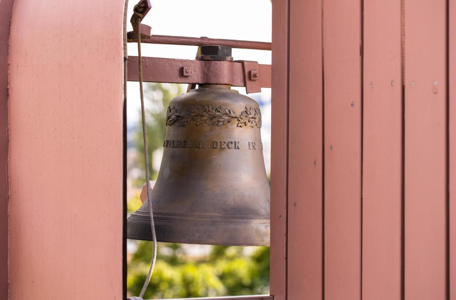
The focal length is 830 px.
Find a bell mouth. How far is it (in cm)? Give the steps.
Position in the image: (200, 228)
Edges: (128, 225), (269, 230)
Span in the image = sqrt((269 - 128)^2 + (230 - 225)^2) = 141 px
Real span: about 31.5 cm
Distance from the camera = focal length * real span / span in the image = 830 * 31.5 / 141 = 185.4 cm
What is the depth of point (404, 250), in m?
1.48
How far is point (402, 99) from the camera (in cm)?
149.4
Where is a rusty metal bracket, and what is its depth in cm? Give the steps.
Position in the image: (202, 72)
Edges: (127, 67), (270, 76)
Span in the image = sqrt((270 - 127)^2 + (76 - 67)^2) = 143 px
Real span: about 34.1 cm
Distance from the camera = focal length * real span / span in the image = 830 * 34.1 / 143 = 197.9 cm
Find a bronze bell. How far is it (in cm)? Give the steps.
Position in the image: (209, 171)
Edges: (200, 243), (227, 47)
Span in the image = sqrt((227 - 200)^2 + (243 - 47)^2) = 198 px
Real span: about 46.6 cm
Distance from the camera = focal length * real span / span in the image = 830 * 46.6 / 198 = 195.3 cm
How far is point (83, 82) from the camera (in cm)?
151.4
